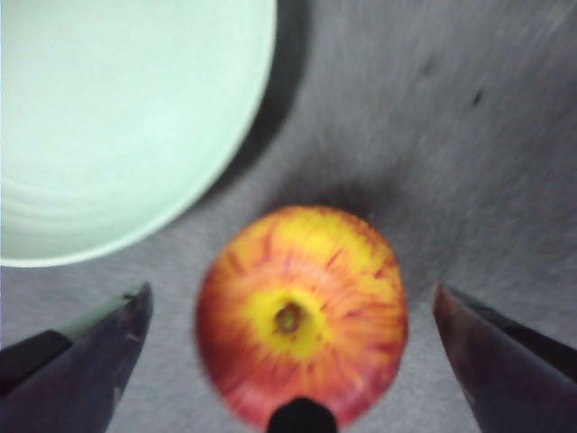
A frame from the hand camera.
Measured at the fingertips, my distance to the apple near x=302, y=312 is 0.016m.
